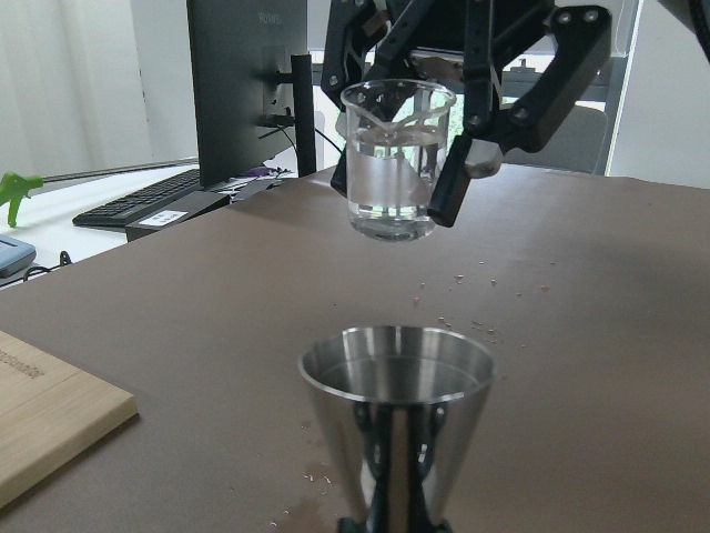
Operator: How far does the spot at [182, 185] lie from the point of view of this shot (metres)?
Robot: The depth is 1.27 m.
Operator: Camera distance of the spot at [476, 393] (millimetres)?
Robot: I'd estimate 114 mm.
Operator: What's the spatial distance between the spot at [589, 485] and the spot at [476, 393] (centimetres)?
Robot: ~29 cm
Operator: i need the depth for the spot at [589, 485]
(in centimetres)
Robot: 34 cm or so.
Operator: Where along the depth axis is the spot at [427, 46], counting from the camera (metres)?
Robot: 0.26 m, roughly.
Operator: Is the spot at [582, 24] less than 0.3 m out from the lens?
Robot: yes
